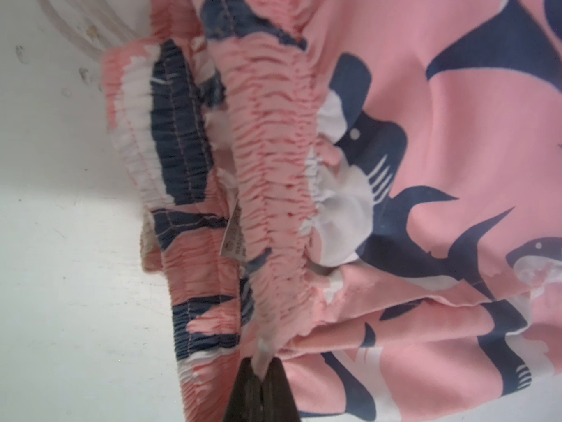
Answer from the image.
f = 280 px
Say the depth of the point at (171, 52). Roughly 3.5 inches.
Give the depth of the point at (22, 284) relative to the camera. Roughly 5.0 inches.
Pick the farther one: the point at (120, 263) or the point at (290, 416). The point at (120, 263).
Looking at this photo, is the point at (497, 11) or the point at (534, 176) farther from where the picture was taken? The point at (534, 176).
What is the direct line distance between the point at (75, 325) and the point at (497, 11)? Roughly 9.4 inches.
Where along the depth axis is the point at (75, 325), counting from the camera? Roughly 5.5 inches.
